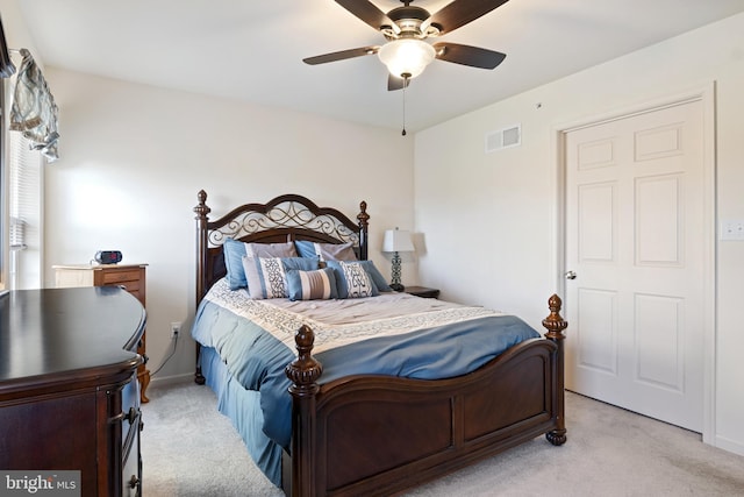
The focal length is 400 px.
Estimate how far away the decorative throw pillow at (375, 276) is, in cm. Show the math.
Edge pixels: (365, 260), (386, 292)
Physical span ~ 33.5 cm
Span in pixels = sqrt((386 - 365)**2 + (292 - 260)**2) = 38 px
Distance = focal length * physical span / span in pixels = 400 * 33.5 / 38 = 352.6 cm
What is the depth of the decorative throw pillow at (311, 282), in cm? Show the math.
Edge pixels: (286, 286), (336, 283)
Physical span ~ 38.0 cm
Span in pixels = sqrt((336 - 286)**2 + (286 - 283)**2) = 50 px
Distance = focal length * physical span / span in pixels = 400 * 38.0 / 50 = 304.0 cm
